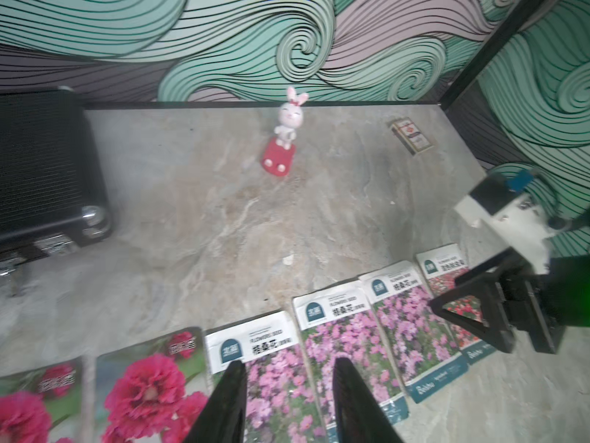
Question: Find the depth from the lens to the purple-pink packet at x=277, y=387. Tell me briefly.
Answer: Depth: 0.293 m.

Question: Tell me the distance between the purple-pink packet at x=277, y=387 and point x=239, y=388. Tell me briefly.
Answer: Around 0.256 m.

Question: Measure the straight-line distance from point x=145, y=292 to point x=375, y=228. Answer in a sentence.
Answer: It comes to 0.366 m.

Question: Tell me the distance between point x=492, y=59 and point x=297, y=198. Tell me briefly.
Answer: Estimated: 0.613 m.

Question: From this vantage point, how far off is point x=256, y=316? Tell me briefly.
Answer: Approximately 0.329 m.

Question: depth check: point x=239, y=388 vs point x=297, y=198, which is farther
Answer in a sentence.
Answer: Point x=297, y=198 is the more distant one.

